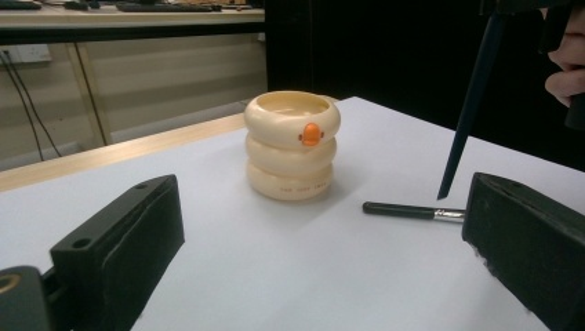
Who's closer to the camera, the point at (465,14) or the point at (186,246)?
The point at (186,246).
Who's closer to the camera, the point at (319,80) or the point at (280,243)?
The point at (280,243).
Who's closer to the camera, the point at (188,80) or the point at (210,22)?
The point at (210,22).
